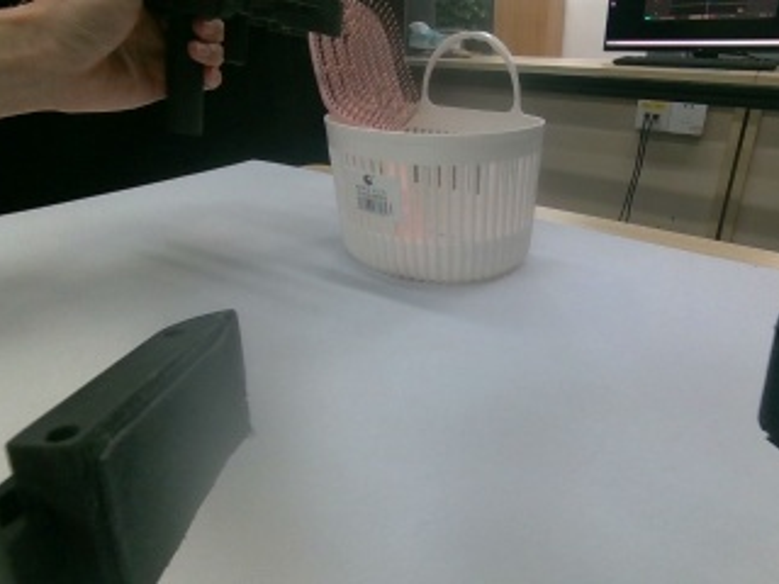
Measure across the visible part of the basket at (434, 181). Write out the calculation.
Actual size ≈ 13.8 cm
Edge pixels: (335, 176), (538, 146)
Size in the image = sqrt((538 - 335)^2 + (176 - 146)^2) = 205 px
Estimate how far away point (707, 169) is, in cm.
138.1
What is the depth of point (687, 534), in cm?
18.3
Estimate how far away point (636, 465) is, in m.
0.21
